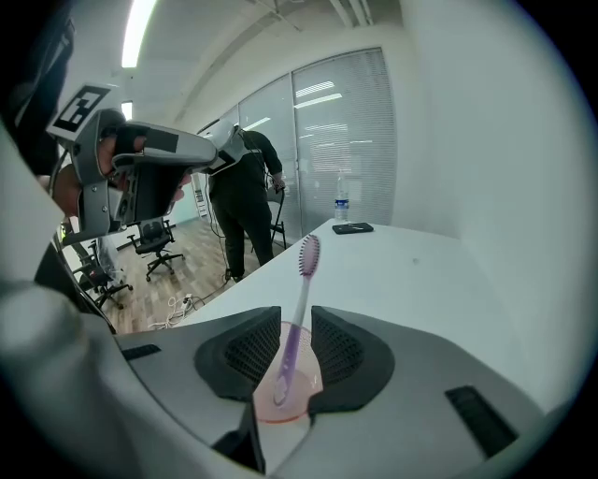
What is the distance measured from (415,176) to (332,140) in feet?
2.894

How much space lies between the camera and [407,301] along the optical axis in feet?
0.701

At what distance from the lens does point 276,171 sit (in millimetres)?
1054

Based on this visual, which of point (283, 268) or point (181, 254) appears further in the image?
point (181, 254)

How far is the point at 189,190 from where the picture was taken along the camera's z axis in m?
3.816

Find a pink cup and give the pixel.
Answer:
[280,411]

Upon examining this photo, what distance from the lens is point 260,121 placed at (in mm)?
1628

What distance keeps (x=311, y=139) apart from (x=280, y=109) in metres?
0.632

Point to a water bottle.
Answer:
[341, 208]

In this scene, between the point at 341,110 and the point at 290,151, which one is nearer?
the point at 341,110

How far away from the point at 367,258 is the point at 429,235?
35.5cm

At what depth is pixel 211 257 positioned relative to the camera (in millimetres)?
1904

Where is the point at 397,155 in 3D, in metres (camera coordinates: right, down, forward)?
(0.886, -0.729, 1.001)

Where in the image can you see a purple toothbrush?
(297,314)

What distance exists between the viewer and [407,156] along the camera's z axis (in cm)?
93.7

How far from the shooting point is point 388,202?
1220 mm

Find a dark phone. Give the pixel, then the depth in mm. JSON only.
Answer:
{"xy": [351, 228], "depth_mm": 525}

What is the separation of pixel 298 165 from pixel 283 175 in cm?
26.8

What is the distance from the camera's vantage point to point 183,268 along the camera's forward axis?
1626 millimetres

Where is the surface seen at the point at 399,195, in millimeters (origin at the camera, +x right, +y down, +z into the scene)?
(932, -391, 1108)

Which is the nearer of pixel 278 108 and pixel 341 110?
pixel 341 110
